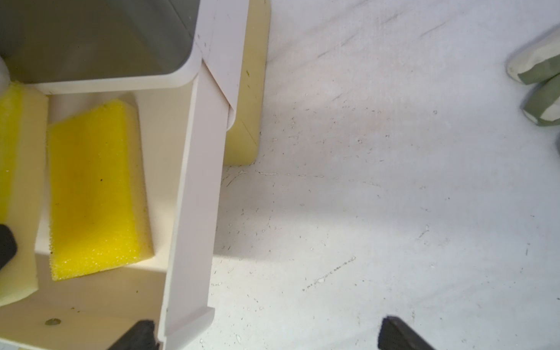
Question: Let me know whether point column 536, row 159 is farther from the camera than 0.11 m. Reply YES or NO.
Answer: YES

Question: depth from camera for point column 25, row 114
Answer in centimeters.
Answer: 14.2 cm

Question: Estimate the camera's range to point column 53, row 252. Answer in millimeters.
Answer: 173 mm

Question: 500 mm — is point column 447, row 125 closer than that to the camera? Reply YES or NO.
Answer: YES

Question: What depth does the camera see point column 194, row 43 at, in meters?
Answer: 0.136 m

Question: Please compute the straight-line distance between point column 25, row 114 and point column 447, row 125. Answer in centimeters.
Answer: 32.4 cm

